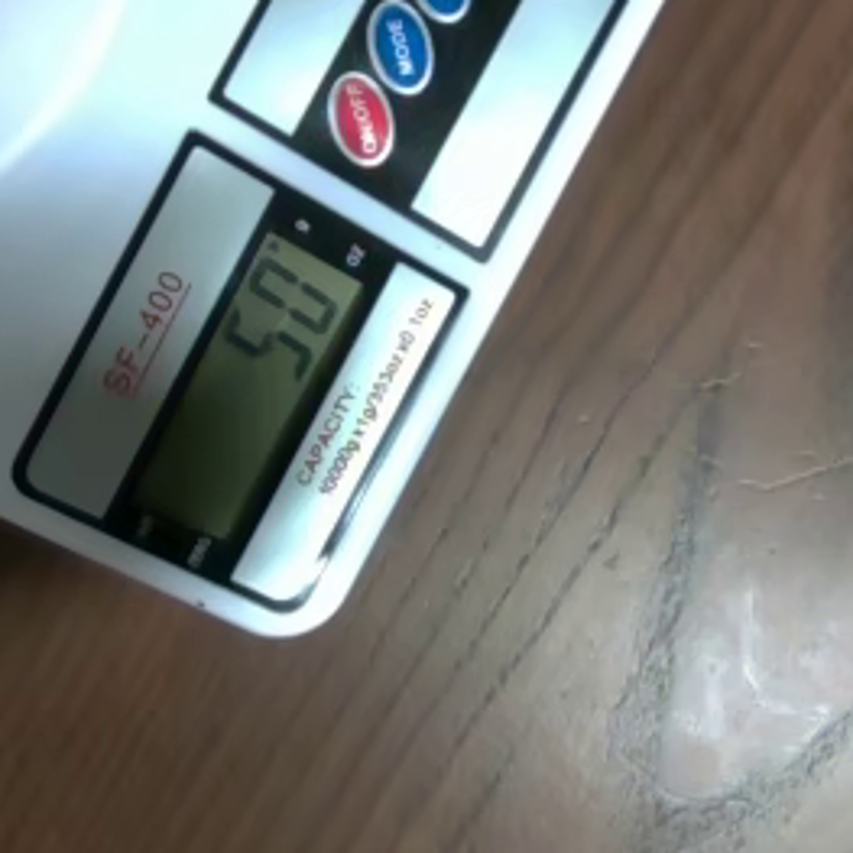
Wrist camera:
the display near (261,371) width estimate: 20 mm
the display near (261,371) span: 52 mm
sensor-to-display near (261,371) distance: 185 mm
